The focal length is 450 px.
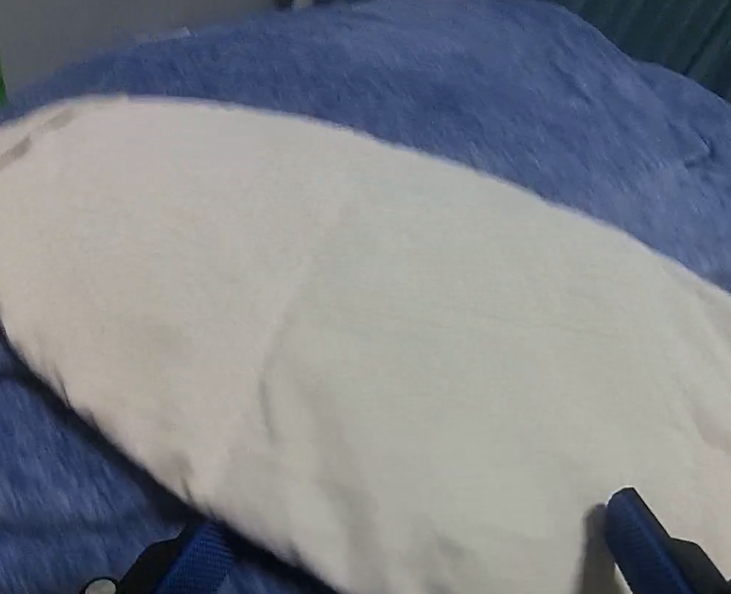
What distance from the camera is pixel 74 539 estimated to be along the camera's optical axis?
0.089m

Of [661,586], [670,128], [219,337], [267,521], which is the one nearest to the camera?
[661,586]

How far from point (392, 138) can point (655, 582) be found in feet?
0.706

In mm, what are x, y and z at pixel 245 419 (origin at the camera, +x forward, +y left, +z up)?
(103, 29, -28)

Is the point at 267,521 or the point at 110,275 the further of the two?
the point at 110,275

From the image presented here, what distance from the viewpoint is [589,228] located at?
183 millimetres

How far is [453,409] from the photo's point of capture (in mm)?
113

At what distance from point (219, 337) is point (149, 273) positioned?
32mm

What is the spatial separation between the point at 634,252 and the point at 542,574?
0.504 feet

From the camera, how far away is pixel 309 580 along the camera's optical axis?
9.2cm

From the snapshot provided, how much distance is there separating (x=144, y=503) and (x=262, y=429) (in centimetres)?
4.1

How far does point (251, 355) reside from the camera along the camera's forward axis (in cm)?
11.4

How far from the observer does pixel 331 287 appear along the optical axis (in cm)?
13.2

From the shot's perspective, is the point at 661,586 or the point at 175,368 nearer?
the point at 661,586

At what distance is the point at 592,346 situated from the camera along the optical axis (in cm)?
13.7

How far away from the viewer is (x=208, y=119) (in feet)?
0.588

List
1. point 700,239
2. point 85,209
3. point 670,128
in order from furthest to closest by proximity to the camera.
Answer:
1. point 670,128
2. point 700,239
3. point 85,209

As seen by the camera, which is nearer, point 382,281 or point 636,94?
point 382,281

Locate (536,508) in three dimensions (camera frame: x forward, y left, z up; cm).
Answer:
(9.8, -4.2, -5.2)

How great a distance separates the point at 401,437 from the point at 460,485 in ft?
0.060

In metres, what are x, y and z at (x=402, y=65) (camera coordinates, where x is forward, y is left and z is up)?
(0.288, -0.021, 0.163)

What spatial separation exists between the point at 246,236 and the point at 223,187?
1.06 inches

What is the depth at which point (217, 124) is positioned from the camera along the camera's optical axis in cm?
17.7
